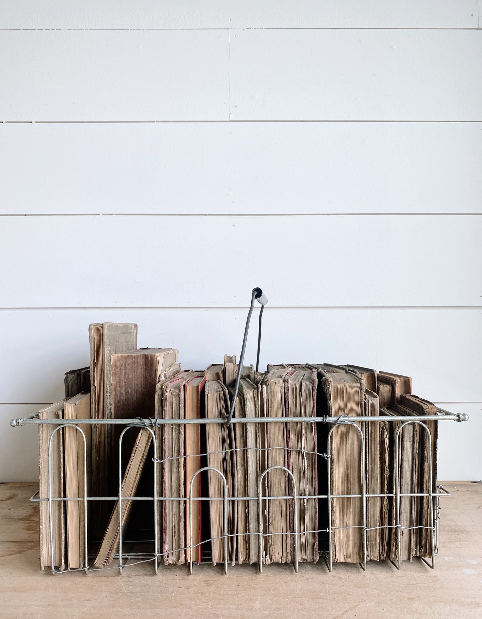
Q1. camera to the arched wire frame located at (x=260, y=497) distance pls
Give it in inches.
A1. 22.6 inches

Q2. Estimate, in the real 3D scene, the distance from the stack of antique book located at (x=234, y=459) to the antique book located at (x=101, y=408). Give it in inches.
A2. 7.0 inches

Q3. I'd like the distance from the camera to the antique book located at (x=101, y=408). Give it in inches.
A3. 24.6 inches

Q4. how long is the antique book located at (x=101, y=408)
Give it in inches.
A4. 10.8 inches

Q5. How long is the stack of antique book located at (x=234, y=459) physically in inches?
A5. 18.2 inches

